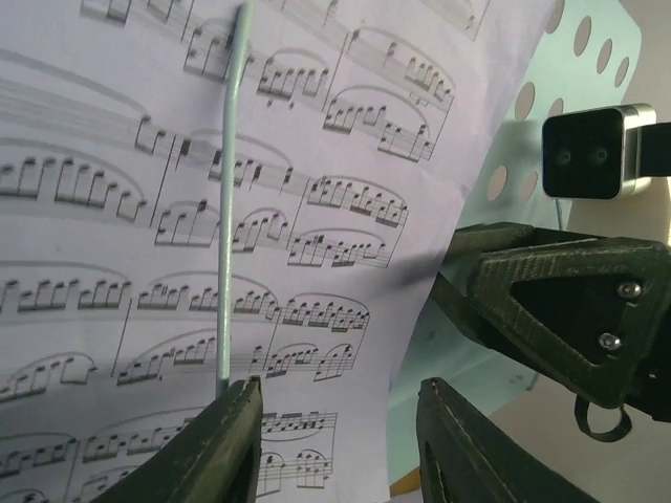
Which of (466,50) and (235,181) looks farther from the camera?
(466,50)

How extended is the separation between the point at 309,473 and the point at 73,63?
15.6 cm

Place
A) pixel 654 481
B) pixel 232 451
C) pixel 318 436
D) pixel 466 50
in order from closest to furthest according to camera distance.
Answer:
pixel 232 451 → pixel 466 50 → pixel 318 436 → pixel 654 481

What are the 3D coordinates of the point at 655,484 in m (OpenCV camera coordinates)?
(0.562, 0.400, 0.714)

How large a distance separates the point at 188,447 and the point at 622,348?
6.23 inches

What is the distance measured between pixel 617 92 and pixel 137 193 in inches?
12.86

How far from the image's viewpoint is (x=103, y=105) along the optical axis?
3.22 inches

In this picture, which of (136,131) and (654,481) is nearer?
(136,131)

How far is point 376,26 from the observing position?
113 millimetres

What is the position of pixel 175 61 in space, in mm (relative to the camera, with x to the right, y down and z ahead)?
(-34, -41, 87)

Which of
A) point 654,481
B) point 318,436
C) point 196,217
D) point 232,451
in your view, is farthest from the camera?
point 654,481

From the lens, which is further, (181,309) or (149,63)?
(181,309)

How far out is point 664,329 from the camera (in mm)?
164

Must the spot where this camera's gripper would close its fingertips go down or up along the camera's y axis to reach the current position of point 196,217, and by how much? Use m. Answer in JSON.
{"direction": "up", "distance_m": 0.043}

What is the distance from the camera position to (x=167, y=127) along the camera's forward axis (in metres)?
0.091

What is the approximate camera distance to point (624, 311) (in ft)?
0.500

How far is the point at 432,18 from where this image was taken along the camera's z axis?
0.124 m

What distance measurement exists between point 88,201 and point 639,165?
0.210 metres

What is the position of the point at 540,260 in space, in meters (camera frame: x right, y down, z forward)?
(0.073, 0.002, 0.145)

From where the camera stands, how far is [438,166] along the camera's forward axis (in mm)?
149

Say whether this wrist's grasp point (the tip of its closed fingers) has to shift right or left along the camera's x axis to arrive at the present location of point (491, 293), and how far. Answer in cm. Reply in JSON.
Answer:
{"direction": "right", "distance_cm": 5.4}

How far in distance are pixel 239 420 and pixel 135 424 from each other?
0.050 metres

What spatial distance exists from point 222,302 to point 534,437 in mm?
870

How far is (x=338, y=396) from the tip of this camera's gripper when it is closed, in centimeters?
7.0

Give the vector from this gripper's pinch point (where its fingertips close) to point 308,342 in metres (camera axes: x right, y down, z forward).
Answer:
(-0.009, -0.005, 0.046)

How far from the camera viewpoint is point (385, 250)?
14.7 centimetres

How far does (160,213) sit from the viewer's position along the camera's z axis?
0.304ft
